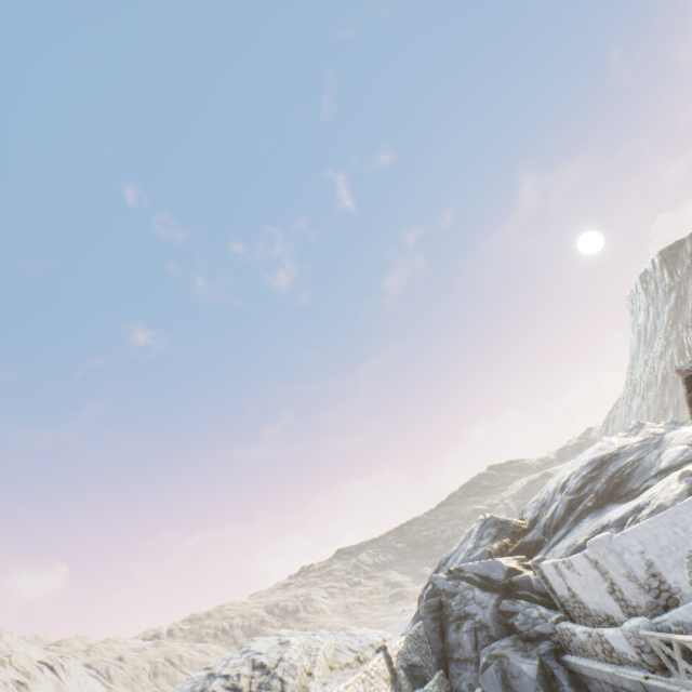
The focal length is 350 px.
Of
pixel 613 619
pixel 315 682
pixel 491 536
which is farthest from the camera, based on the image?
pixel 491 536

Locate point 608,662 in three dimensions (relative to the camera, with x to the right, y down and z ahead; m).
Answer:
(9.04, 10.90, 11.93)

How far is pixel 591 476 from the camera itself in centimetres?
2494

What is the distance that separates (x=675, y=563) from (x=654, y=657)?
2884 millimetres

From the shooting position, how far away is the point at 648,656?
9.71 meters

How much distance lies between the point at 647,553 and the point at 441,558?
2108 centimetres

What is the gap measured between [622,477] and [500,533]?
920cm

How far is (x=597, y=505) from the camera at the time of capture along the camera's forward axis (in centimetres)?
2295

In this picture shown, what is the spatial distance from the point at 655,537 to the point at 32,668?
8743cm

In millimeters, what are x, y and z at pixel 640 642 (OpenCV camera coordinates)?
(8376, 8437, 9836)

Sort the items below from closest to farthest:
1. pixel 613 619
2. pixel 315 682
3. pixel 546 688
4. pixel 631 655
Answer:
1. pixel 631 655
2. pixel 613 619
3. pixel 546 688
4. pixel 315 682

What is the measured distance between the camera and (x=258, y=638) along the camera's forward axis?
26297 mm

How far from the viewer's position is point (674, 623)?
9.92 metres

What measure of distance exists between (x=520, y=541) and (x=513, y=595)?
7974 mm

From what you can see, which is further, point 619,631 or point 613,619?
point 613,619

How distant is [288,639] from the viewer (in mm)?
23234

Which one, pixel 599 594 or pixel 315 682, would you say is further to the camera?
pixel 315 682

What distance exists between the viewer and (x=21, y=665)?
5516 centimetres

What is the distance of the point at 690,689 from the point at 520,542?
17458 millimetres

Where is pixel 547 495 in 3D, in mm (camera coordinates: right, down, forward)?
(16373, 12159, 28094)

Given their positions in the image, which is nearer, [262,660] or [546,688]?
[546,688]

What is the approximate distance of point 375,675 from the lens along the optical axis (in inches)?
615

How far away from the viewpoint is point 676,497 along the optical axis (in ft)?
47.5
